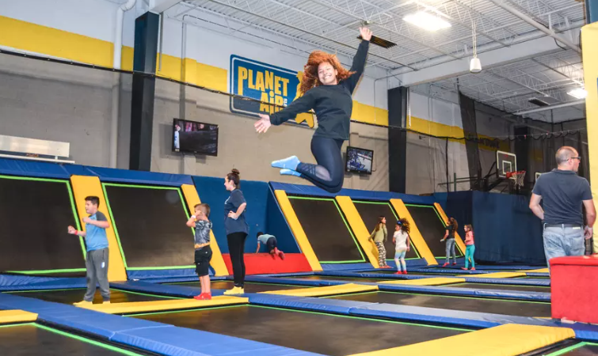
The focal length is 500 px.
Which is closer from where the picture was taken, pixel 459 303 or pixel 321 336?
pixel 321 336

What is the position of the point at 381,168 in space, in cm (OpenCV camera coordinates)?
(177, -21, 1087)

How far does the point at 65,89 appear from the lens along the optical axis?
7574 mm

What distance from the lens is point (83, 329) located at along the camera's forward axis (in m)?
2.93

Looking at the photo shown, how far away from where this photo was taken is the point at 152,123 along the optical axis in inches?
319

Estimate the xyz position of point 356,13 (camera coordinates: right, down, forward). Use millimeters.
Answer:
(1145, -3269, 9992)

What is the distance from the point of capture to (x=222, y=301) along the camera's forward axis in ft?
14.1

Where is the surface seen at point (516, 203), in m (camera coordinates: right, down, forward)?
(4.89, 0.58, 11.34)

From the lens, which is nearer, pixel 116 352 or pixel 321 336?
pixel 116 352

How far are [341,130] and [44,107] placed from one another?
6120mm

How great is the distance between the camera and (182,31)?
32.0 feet

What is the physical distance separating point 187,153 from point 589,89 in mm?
6999

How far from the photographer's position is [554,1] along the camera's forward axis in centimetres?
963

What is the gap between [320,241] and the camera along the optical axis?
8.59 metres

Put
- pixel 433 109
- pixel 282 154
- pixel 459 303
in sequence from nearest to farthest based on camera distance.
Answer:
pixel 459 303, pixel 282 154, pixel 433 109

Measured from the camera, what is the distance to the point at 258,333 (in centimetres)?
308

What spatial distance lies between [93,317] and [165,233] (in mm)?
3812

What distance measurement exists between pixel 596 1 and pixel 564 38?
320 inches

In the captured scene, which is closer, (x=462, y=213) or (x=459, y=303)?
(x=459, y=303)

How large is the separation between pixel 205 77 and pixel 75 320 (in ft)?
24.6

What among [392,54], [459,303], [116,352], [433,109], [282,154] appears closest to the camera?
[116,352]

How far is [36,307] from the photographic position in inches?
145

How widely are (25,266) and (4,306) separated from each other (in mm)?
2092
